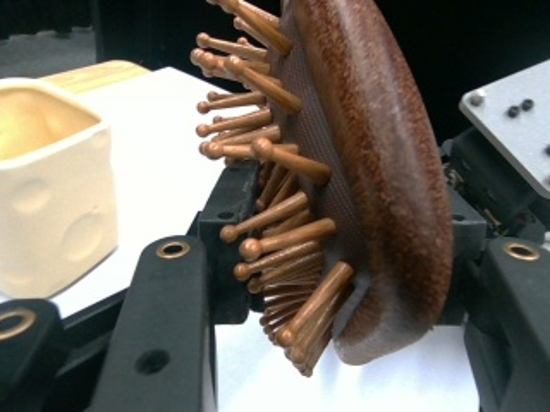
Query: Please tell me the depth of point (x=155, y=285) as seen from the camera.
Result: 6.8cm
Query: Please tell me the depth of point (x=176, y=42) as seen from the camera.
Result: 136.0cm
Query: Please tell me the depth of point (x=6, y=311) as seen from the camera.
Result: 6.4cm
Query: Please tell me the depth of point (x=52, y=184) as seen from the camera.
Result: 20.5cm
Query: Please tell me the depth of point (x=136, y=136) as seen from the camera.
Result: 42.0cm
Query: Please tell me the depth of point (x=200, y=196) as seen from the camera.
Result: 36.1cm
